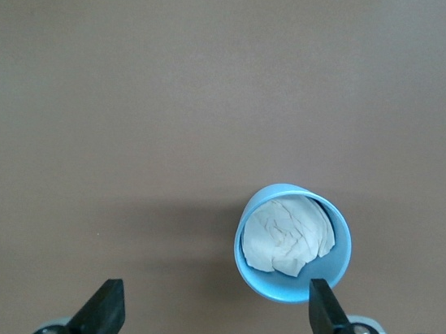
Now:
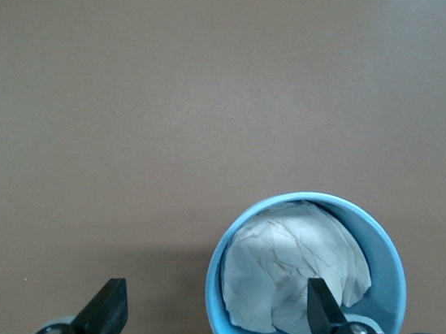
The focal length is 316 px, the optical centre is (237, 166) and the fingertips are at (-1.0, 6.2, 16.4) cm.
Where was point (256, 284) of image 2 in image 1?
[263, 242]
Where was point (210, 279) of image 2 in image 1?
[236, 239]
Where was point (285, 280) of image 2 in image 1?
[282, 239]
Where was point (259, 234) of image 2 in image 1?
[265, 210]
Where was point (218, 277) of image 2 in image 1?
[240, 238]
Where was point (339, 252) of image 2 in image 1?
[318, 222]
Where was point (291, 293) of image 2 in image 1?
[285, 248]
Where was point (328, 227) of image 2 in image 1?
[309, 206]
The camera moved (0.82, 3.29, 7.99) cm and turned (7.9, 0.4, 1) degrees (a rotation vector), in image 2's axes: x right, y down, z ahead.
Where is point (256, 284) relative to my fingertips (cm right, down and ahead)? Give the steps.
Match in image 1: (263, 242)
Lens distortion: small
With the camera's turn undone = (263, 242) rotated by (-7.9, -0.4, -1) degrees = (264, 289)
Shift in x = 264 - 256 = 8 px, too small to triangulate
Depth ≈ 15.6 cm
Right of the camera = (x - centre x) × depth / focal length = (256 - 237) × 15.6 / 316 = 0.9 cm
Down from the camera = (y - centre y) × depth / focal length = (284 - 166) × 15.6 / 316 = 5.8 cm
From the fingertips = (right, down, depth) - fingertips = (0.9, 5.8, 15.6) - (-1.0, 6.2, 16.4) = (1.9, -0.4, -0.8) cm
Would closing now pinch that exact spot? yes
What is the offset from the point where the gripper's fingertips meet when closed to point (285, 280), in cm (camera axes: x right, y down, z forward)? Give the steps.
Match in image 1: (282, 239)
Lens distortion: small
With the camera's turn undone = (282, 239) rotated by (-7.9, -0.4, -1) degrees = (283, 286)
Shift in y = 286 - 280 = 6 px, too small to triangulate
Depth ≈ 15.8 cm
Right of the camera = (x - centre x) × depth / focal length = (285 - 237) × 15.8 / 316 = 2.4 cm
Down from the camera = (y - centre y) × depth / focal length = (280 - 166) × 15.8 / 316 = 5.7 cm
From the fingertips = (right, down, depth) - fingertips = (2.4, 5.7, 15.8) - (-1.0, 6.2, 16.4) = (3.4, -0.5, -0.6) cm
Would closing now pinch that exact spot? maybe
